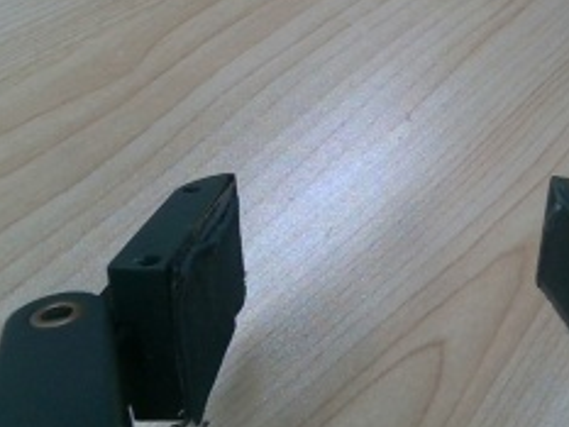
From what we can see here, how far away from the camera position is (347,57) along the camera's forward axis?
0.178 m

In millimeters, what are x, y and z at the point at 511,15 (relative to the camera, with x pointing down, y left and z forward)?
(-76, -86, 193)

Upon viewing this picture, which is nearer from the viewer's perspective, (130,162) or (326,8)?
(130,162)

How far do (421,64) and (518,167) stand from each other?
0.049 meters

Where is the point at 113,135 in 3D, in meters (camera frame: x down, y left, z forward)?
(-0.022, 0.048, 0.159)

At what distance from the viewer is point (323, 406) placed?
0.125 meters

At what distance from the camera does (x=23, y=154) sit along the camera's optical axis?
15.4 centimetres

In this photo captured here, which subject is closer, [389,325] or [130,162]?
[389,325]

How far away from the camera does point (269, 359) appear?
0.426ft

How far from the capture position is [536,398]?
0.413 feet

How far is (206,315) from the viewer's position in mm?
87

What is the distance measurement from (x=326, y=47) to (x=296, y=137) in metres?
0.039

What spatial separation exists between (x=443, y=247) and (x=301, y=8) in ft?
0.326

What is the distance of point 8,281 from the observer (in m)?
0.137

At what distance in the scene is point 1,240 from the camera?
0.142 meters

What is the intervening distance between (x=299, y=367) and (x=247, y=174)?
56mm

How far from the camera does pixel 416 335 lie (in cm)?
13.3

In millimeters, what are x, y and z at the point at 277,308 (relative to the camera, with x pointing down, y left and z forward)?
(24, 2, 136)

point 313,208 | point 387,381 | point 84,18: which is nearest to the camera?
point 387,381

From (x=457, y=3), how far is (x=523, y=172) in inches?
2.98

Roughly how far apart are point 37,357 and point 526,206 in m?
0.135

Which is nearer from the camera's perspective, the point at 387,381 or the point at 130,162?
the point at 387,381

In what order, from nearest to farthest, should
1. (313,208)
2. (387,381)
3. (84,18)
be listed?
(387,381)
(313,208)
(84,18)
